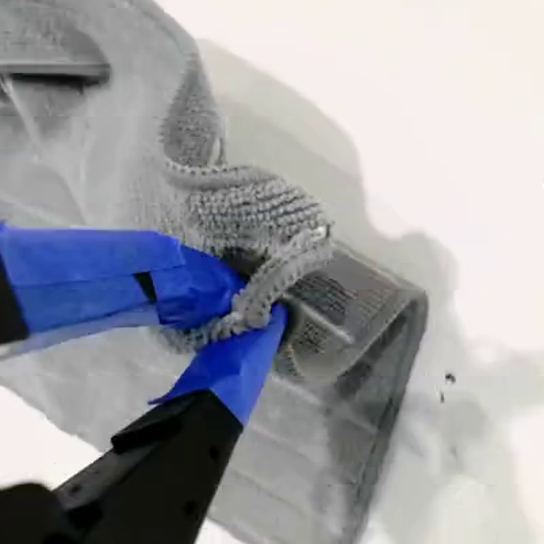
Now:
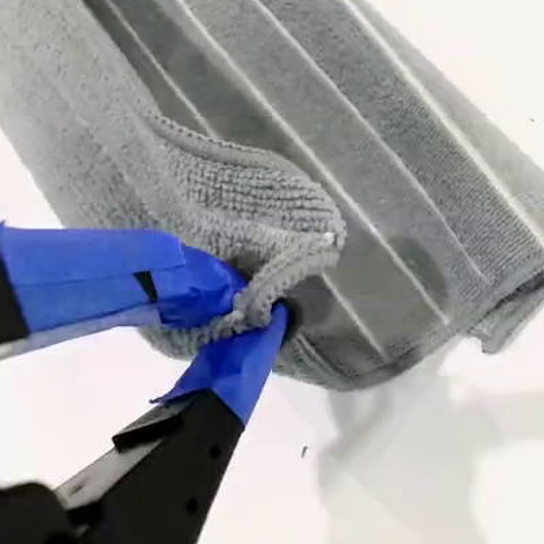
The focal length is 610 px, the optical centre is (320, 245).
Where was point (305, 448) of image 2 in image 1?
out of view
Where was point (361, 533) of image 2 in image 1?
out of view
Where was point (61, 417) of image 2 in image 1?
out of view
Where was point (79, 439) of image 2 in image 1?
out of view
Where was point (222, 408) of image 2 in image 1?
on the gripper
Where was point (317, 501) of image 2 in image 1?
out of view
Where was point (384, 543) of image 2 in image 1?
out of view
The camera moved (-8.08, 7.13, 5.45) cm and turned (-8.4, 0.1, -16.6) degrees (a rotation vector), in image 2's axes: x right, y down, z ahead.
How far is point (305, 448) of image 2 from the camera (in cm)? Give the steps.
Match in image 1: out of view, so can't triangulate
Depth by eye ~ 25.2 cm
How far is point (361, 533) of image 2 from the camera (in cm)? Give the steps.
Match in image 1: out of view, so can't triangulate
Depth by eye ~ 24.3 cm
